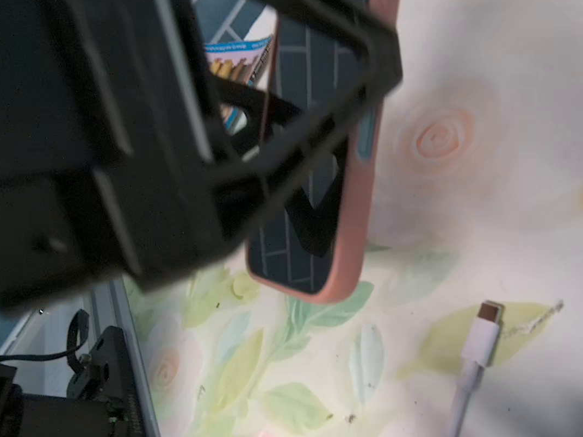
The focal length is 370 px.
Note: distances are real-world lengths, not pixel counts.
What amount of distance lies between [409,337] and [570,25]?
159mm

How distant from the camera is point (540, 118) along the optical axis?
15.4 centimetres

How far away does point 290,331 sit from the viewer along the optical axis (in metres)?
0.204

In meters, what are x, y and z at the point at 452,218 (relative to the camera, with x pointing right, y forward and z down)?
(0.077, 0.164, 0.000)

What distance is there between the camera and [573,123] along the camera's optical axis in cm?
14.3

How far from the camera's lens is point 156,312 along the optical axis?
31.3 cm

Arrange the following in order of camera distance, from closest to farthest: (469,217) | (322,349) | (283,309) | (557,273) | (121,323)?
(557,273)
(469,217)
(322,349)
(283,309)
(121,323)

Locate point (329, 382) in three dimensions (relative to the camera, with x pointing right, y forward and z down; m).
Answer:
(0.020, 0.172, 0.075)

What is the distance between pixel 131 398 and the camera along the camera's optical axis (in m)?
0.270

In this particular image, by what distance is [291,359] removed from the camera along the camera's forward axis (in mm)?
195

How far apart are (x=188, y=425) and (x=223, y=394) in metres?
0.033

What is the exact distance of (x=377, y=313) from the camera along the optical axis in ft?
0.557

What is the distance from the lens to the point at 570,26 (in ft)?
0.537

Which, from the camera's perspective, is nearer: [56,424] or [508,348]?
[508,348]

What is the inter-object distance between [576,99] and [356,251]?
0.121 metres

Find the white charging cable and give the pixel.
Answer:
[455,411]

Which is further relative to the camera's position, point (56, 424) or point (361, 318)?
point (56, 424)

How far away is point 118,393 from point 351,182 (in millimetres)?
249
